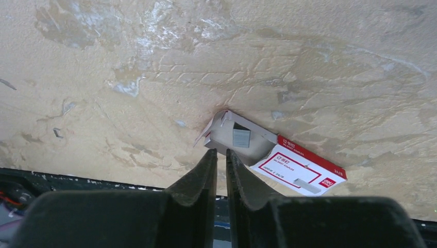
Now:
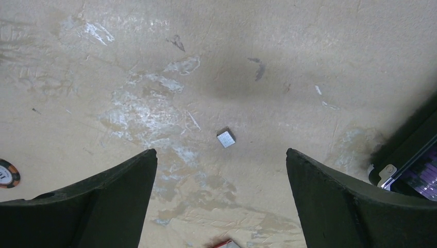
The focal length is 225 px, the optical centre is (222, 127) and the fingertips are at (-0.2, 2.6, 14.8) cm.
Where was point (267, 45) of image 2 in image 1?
out of view
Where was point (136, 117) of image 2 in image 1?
out of view
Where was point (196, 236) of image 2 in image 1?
[185, 108]
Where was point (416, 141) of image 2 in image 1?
out of view
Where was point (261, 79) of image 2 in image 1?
out of view
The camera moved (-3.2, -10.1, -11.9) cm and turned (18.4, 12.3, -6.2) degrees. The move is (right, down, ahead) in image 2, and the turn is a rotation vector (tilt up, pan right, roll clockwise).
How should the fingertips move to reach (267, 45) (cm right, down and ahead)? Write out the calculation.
Same point in image 1: out of view, so can't triangulate
Depth ≈ 18.1 cm
Right of the camera = (x - centre x) · depth / focal length = (267 - 222) · 18.1 / 225 = 3.6 cm
Down from the camera = (y - centre y) · depth / focal length = (45 - 127) · 18.1 / 225 = -6.6 cm
From the fingertips = (right, down, depth) - fingertips = (3.6, -6.6, 18.1) - (-0.2, 2.6, 14.8) = (3.8, -9.2, 3.3) cm
If I closed now, would that point be between the fingertips? no
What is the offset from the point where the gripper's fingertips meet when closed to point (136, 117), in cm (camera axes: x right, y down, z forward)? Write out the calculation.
Same point in image 1: out of view, so can't triangulate
Depth ≈ 21.4 cm
Right of the camera = (x - centre x) · depth / focal length = (136 - 222) · 21.4 / 225 = -8.2 cm
Down from the camera = (y - centre y) · depth / focal length = (117 - 127) · 21.4 / 225 = -1.0 cm
From the fingertips = (right, down, depth) - fingertips = (-8.2, -1.0, 21.4) - (-0.2, 2.6, 14.8) = (-8.0, -3.6, 6.6) cm
If I closed now, would that point be between the fingertips? no
